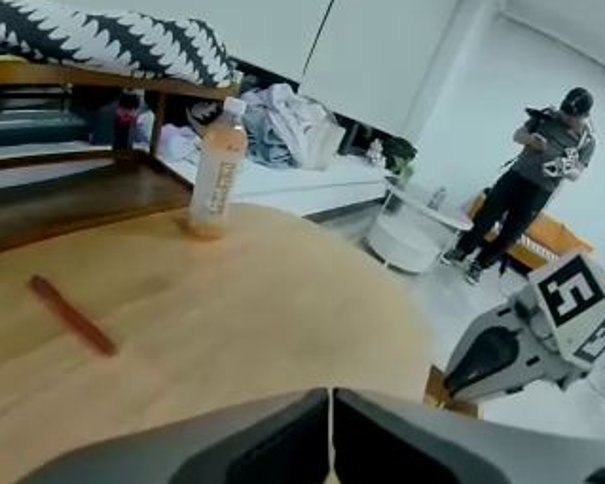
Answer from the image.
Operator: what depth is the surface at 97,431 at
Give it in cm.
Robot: 18.2 cm
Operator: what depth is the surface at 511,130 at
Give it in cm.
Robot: 273.4 cm
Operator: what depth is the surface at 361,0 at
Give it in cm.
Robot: 121.7 cm
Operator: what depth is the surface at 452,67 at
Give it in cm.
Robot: 225.9 cm
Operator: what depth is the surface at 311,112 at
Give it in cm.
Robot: 124.0 cm
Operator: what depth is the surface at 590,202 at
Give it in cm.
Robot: 244.9 cm
